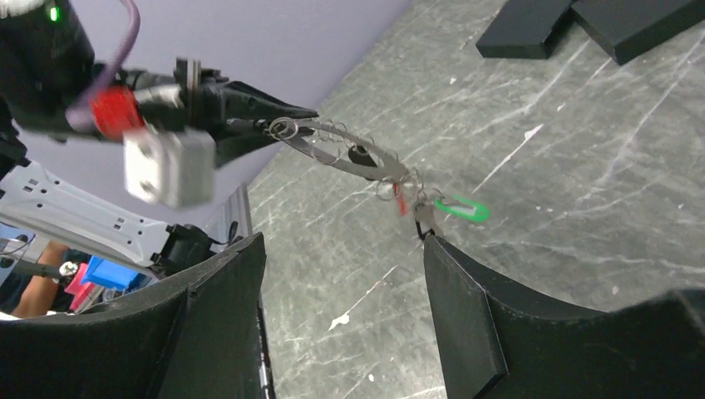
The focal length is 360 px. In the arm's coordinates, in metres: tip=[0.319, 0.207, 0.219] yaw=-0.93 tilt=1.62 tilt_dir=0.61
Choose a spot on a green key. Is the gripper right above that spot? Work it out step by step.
Green key: at (460, 209)
Where the gripper would land: (530, 372)
Gap right in the image ≈ -0.021 m
Gap up in the image ≈ 0.169 m
Image right, in the arm's axes = (cos(yaw), sin(yaw)) = (cos(-0.93), sin(-0.93)) = (0.598, -0.802)
Image up, in the arm's axes = (-sin(yaw), cos(yaw)) = (0.802, 0.598)
Move = gap right · image right + gap up · image up = -0.021 · (0.598, -0.802) + 0.169 · (0.802, 0.598) = (0.123, 0.118) m
Target = tip + move = (0.319, 0.207) + (0.123, 0.118) = (0.442, 0.325) m
Distance to move = √(0.123² + 0.118²) = 0.170 m
Lined up (within 0.02 m)? 0.170 ≥ 0.02, so no
